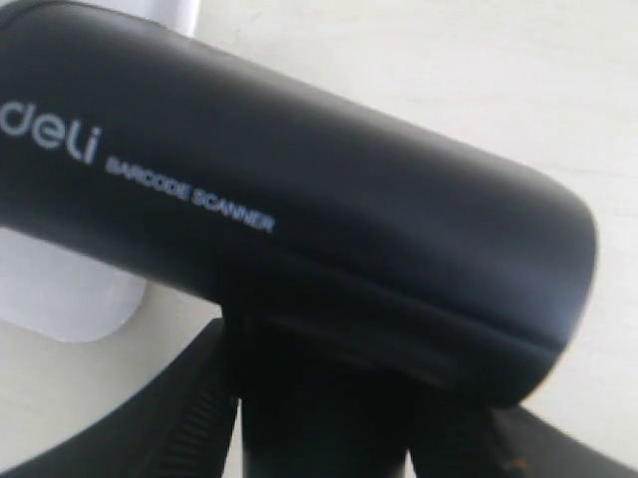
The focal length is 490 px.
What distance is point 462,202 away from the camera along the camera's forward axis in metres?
0.07

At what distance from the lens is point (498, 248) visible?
2.86 inches

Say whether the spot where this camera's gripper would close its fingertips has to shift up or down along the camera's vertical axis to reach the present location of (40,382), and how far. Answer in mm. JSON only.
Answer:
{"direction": "down", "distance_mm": 37}

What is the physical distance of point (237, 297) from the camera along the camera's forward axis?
0.08 meters

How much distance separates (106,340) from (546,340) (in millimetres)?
183

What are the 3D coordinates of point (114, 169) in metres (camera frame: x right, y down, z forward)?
(-0.029, -0.007, 0.071)

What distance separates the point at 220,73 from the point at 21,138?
30 millimetres

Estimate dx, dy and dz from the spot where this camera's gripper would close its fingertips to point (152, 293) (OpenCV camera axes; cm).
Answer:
(-6.8, -0.4, 7.8)

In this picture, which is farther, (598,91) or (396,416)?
(598,91)

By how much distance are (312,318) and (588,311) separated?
135mm

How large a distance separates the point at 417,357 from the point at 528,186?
33mm

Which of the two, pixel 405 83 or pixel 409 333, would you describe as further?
pixel 405 83

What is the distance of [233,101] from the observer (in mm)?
75

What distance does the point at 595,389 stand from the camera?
0.18 metres

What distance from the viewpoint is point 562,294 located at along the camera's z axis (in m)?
0.07

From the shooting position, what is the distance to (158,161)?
7.1cm

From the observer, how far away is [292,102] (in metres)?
0.08

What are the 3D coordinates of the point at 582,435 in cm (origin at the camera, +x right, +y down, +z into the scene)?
(9.7, 7.9, 18.1)

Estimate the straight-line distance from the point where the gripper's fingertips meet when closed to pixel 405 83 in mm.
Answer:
98

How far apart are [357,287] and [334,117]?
27 millimetres

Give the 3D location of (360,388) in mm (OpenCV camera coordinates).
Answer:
(8, 30, 88)

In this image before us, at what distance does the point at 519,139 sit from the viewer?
166 mm

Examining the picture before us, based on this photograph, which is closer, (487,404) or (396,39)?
(487,404)

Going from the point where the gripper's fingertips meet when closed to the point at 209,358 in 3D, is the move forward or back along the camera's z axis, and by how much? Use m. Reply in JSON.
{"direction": "back", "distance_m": 0.025}

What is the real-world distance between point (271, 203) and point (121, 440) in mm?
39
